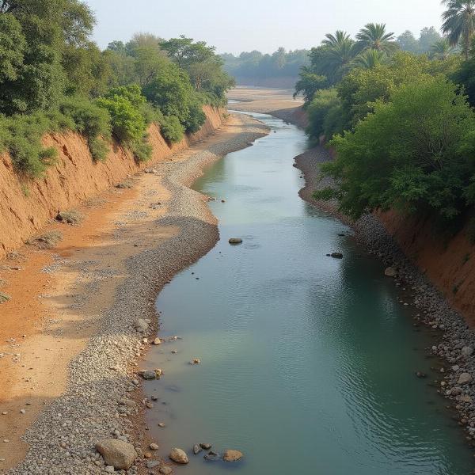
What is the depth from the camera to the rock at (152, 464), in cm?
1311.3
